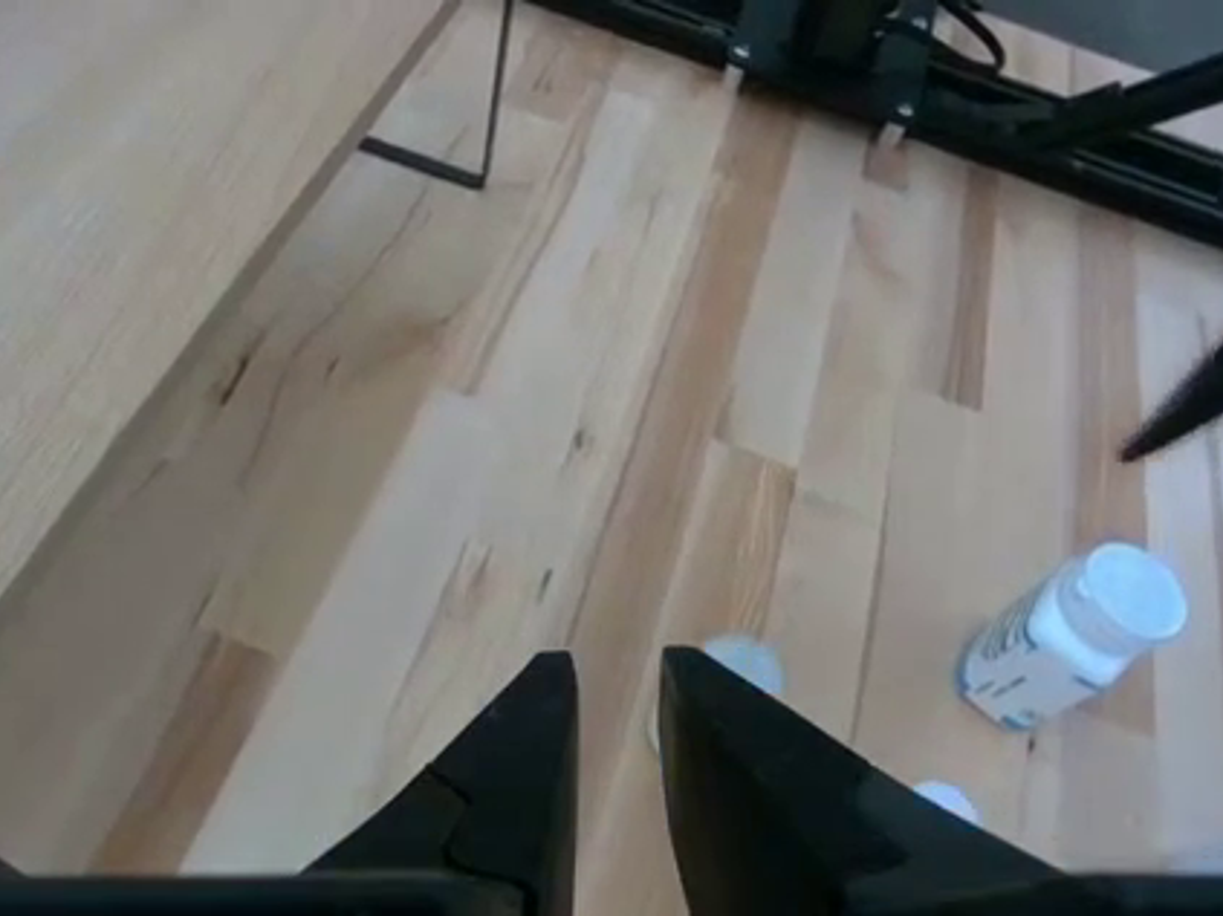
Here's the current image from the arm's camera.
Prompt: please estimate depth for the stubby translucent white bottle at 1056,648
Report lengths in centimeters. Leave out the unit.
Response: 34.7

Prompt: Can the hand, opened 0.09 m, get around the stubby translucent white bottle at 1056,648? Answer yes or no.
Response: Yes.

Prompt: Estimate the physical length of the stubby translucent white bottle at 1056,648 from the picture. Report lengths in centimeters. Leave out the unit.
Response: 9.1

